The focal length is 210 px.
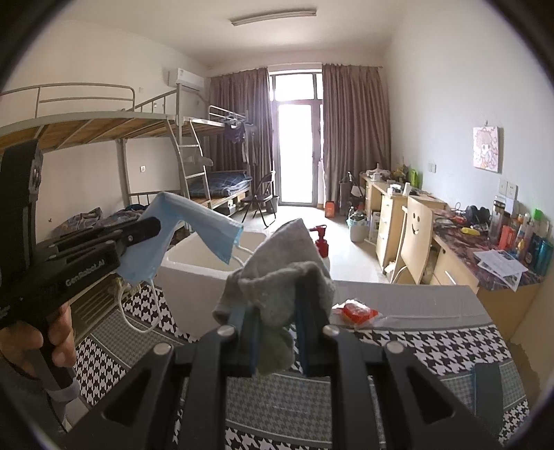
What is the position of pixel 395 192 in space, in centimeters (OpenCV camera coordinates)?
(105.8, -39.0, 165.8)

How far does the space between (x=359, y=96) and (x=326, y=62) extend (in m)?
0.899

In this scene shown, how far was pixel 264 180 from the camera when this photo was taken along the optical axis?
2990mm

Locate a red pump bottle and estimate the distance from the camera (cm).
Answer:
[320,239], 34.9 cm

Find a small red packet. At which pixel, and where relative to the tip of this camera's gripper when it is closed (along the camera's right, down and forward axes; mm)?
(357, 310), offset (163, 116, 266)

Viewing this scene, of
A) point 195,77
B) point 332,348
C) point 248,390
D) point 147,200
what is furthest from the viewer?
point 195,77

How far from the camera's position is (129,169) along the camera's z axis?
2.180 metres

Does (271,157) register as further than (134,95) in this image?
Yes

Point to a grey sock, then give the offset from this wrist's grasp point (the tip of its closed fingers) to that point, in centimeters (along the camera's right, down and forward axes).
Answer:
(284, 263), offset (0.3, -2.2, -1.7)

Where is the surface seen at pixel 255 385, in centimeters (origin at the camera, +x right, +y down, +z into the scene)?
(-3.5, 23.6, 27.5)

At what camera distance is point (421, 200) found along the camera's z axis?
153.8 centimetres

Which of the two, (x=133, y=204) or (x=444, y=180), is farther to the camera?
(x=133, y=204)

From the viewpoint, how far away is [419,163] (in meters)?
2.032

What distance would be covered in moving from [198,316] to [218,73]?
15.310ft

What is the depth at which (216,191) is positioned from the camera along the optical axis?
3.122 m

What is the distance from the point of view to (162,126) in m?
1.838

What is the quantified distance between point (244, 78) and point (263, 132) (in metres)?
1.251

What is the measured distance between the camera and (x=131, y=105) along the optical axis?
1.933 metres

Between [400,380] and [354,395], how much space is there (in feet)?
0.055

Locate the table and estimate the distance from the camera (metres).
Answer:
(433, 346), 0.292 metres

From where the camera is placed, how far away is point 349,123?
10.550 ft
